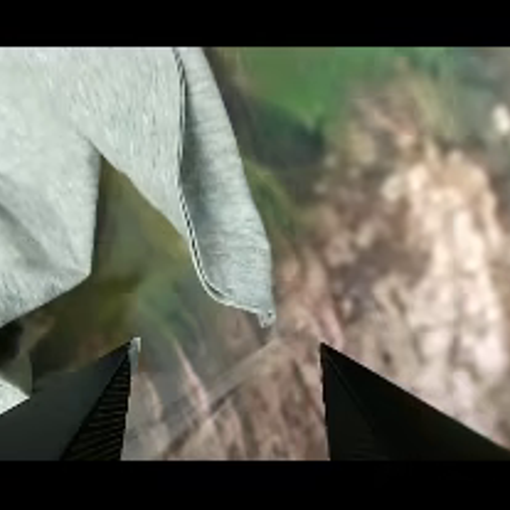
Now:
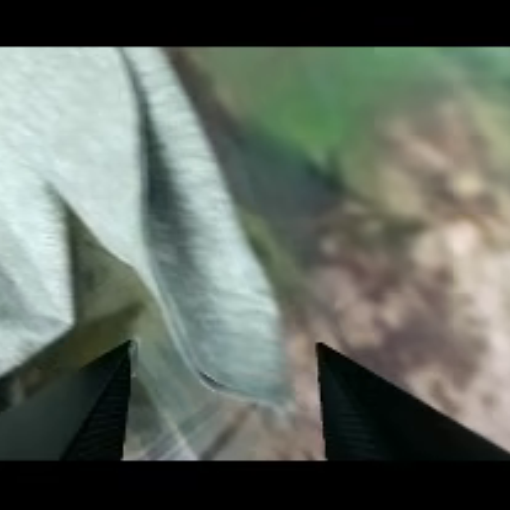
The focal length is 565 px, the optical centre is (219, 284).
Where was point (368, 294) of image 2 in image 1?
[346, 224]
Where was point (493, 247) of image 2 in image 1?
[439, 184]
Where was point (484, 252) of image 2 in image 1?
[431, 187]
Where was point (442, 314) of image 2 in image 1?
[400, 234]
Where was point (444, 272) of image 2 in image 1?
[403, 202]
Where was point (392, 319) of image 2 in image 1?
[364, 241]
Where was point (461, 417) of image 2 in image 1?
[410, 314]
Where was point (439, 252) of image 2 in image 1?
[400, 188]
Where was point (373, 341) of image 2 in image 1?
[348, 260]
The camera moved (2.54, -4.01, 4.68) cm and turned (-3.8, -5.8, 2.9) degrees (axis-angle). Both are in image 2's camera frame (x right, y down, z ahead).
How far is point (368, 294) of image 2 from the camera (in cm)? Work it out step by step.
In image 1: (346, 224)
Lens distortion: small
Corrected for the turn = (346, 224) rotated by (3.8, 5.8, -2.9) degrees = (405, 175)
Shift in y = 175 - 294 = -119 px
Pixels from centre = 175 - 284 = -109 px
Depth = (focal length × move down - pixels from centre × move ahead) / shift = (565 × (-4.01) - (-109) × 4.68) / (-119) = (-2265.65 - (-510.12)) / (-119) = -1755.53 / (-119) = 14.8 cm
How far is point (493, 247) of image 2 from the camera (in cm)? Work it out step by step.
In image 1: (439, 184)
Lens distortion: small
Corrected for the turn = (439, 184) rotated by (3.8, 5.8, -2.9) degrees = (505, 126)
Shift in y = 126 - 247 = -121 px
Pixels from centre = 126 - 284 = -158 px
Depth = (focal length × move down - pixels from centre × move ahead) / shift = (565 × (-4.01) - (-158) × 4.68) / (-121) = (-2265.65 - (-739.44)) / (-121) = -1526.21 / (-121) = 12.6 cm
